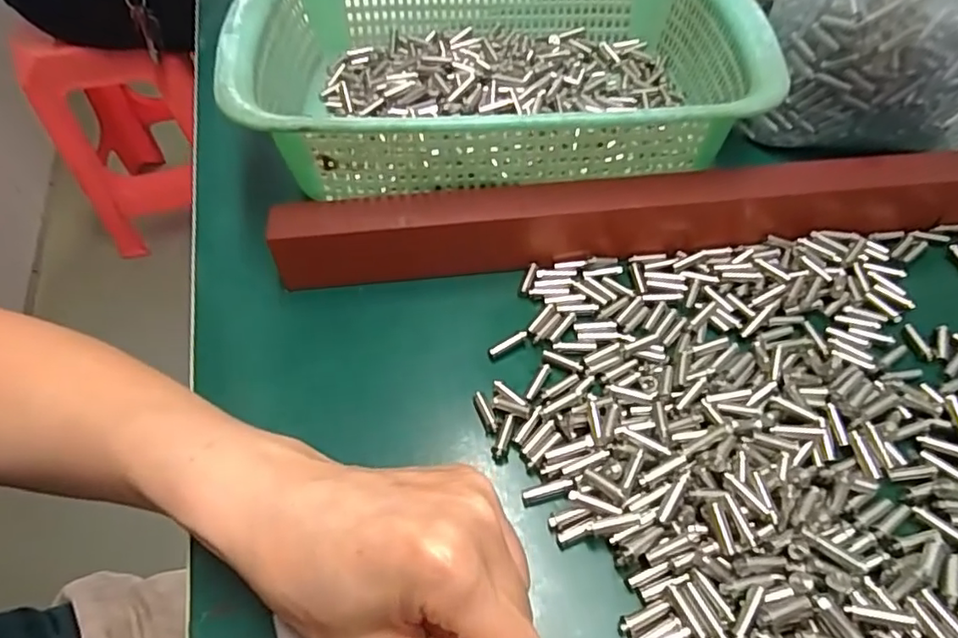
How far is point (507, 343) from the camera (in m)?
0.293
